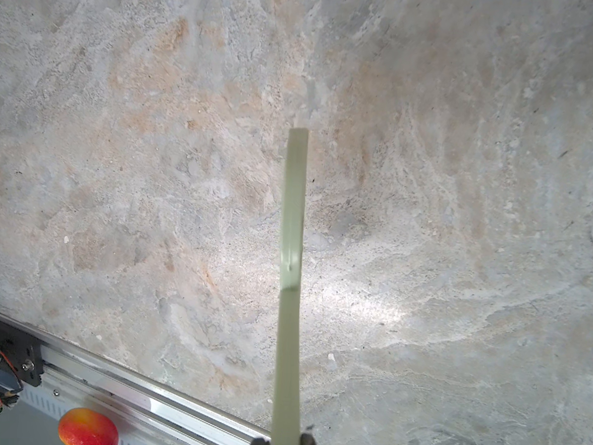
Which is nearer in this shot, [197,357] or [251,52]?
[251,52]

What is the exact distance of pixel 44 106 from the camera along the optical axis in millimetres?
330

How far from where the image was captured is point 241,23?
256mm

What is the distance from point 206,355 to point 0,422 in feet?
1.497

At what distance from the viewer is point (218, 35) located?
0.860 feet

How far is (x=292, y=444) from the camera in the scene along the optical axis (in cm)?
7.9

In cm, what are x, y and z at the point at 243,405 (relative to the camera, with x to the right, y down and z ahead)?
(-5.4, 17.4, 32.2)

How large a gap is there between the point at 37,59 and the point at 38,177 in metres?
0.107

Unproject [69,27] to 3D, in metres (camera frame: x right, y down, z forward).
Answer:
(-0.198, -0.156, 0.302)

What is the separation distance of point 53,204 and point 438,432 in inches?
16.71

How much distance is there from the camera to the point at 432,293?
24.6 centimetres

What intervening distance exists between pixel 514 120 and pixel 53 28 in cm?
37.0

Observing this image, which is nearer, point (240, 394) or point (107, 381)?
point (240, 394)

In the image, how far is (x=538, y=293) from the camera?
8.89 inches

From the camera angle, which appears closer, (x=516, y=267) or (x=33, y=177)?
(x=516, y=267)

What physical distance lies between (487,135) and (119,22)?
287 millimetres

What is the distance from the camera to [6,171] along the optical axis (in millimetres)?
366

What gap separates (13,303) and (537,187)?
56.5 cm

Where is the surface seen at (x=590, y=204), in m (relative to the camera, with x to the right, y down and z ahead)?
(0.168, -0.007, 0.211)

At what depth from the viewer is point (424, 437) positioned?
267 mm

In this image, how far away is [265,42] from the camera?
0.829 feet

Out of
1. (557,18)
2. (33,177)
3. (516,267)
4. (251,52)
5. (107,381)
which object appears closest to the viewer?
(557,18)

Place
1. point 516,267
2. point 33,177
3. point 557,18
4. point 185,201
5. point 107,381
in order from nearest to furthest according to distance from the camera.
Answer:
point 557,18, point 516,267, point 185,201, point 33,177, point 107,381
